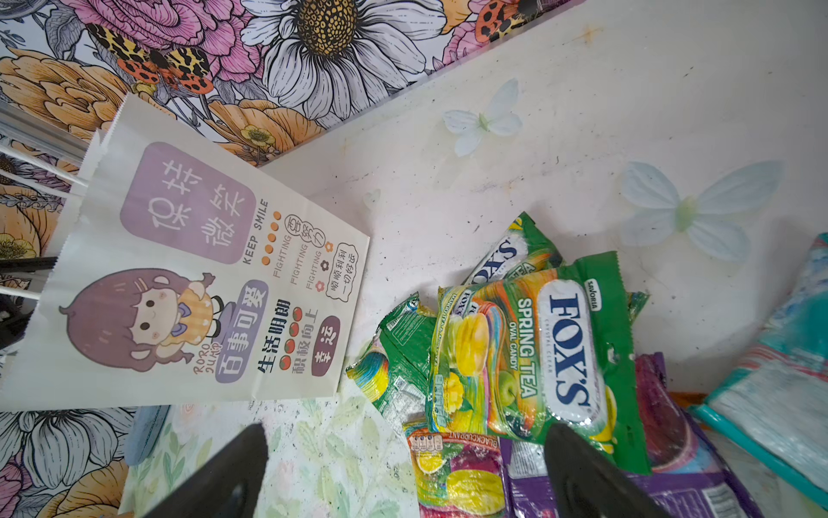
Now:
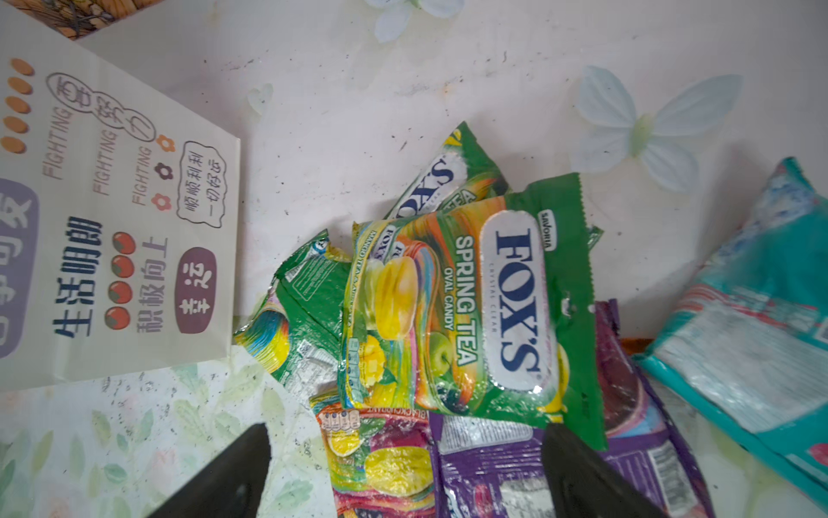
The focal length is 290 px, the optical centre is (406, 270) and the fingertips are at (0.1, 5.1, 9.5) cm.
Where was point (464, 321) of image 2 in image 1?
[525, 363]
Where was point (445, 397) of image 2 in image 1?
[512, 423]
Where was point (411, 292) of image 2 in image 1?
[483, 340]
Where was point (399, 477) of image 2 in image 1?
[475, 497]
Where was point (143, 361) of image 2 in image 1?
[290, 392]
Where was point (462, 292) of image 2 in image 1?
[523, 341]
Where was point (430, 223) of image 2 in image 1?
[498, 288]
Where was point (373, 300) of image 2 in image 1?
[454, 345]
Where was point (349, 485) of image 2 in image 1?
[433, 500]
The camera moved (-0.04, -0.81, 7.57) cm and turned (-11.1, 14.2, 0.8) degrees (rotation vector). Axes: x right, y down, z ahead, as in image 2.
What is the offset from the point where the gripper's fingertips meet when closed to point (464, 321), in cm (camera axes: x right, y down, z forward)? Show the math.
In image 1: (525, 363)
Lens distortion: small, but non-square pixels can throw off triangulation
Estimated depth ≈ 17.0 cm
Right of the camera ≈ 3.4 cm
Down from the camera ≈ 2.8 cm
From the fingertips = (right, down, depth) − fingertips = (3.4, 2.8, 17.0) − (0.1, 5.1, 9.5) = (3.3, -2.3, 7.5) cm
If I closed now, would that point be between the fingertips? no
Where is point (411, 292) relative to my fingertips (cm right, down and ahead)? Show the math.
In image 1: (483, 340)
Lens distortion: small, but non-square pixels can throw off triangulation
Estimated depth ≈ 18.7 cm
Right of the camera = (x − centre x) × depth / focal length = (411 − 406) × 18.7 / 290 = 0.3 cm
Down from the camera = (y − centre y) × depth / focal length = (292 − 270) × 18.7 / 290 = 1.4 cm
From the fingertips = (right, down, depth) − fingertips = (0.3, 1.4, 18.7) − (0.1, 5.1, 9.5) = (0.2, -3.7, 9.2) cm
If I closed now, would that point be between the fingertips? no
